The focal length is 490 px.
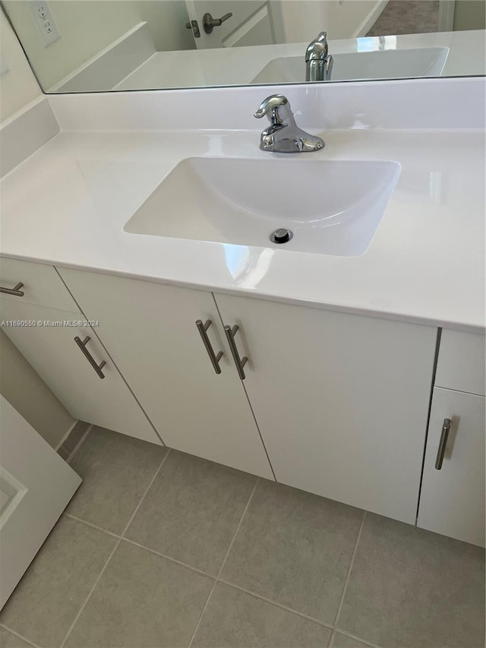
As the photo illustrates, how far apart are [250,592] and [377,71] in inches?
51.0

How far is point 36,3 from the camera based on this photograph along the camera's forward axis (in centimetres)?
128

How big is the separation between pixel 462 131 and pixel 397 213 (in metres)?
0.32

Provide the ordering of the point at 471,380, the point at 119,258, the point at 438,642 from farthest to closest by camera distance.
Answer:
the point at 438,642 > the point at 119,258 > the point at 471,380

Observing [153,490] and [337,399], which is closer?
[337,399]

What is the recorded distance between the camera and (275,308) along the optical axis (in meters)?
0.82

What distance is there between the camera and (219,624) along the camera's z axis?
1.25 m

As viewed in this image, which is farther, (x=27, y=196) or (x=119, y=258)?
(x=27, y=196)

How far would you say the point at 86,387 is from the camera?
55.1 inches

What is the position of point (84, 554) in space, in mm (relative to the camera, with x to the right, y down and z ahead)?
(-467, 682, 1451)

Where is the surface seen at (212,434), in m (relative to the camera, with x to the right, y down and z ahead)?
(-0.08, 0.29, 1.27)

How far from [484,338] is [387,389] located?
214mm

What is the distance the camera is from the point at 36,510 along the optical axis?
4.71ft

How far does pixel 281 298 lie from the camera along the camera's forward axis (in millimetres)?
772

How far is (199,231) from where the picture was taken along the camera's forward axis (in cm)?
112

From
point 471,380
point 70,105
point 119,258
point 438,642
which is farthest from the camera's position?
point 70,105

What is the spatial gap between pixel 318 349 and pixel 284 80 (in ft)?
2.18

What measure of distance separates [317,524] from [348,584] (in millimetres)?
169

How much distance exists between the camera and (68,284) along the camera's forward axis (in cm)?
104

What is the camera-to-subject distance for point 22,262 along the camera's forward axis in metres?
1.04

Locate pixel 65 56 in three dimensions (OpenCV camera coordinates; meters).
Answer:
(-0.49, -0.73, 1.35)

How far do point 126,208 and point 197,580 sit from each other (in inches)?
39.2

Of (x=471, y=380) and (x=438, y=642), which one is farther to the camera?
(x=438, y=642)
